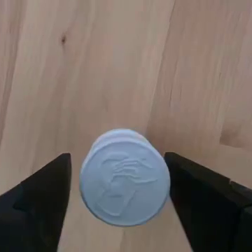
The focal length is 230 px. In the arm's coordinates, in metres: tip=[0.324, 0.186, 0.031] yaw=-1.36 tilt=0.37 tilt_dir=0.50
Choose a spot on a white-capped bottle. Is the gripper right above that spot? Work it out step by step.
White-capped bottle: at (124, 177)
Where the gripper would land: (124, 165)
Offset right in the image ~ 0.001 m
Offset up in the image ~ 0.000 m
Image right, in the arm's axes = (cos(yaw), sin(yaw)) = (cos(-1.36), sin(-1.36)) = (0.209, -0.978)
Image up, in the arm's axes = (-sin(yaw), cos(yaw)) = (0.978, 0.209)
Move = offset right * image right + offset up * image up = 0.001 * (0.209, -0.978) + 0.000 * (0.978, 0.209) = (0.000, -0.001) m
New position = tip + move = (0.324, 0.186) + (0.000, -0.001) = (0.324, 0.185) m
Length of the move = sqrt(0.000**2 + (-0.001)**2) = 0.001 m
Lined up (within 0.02 m)? 0.001 < 0.02, so yes
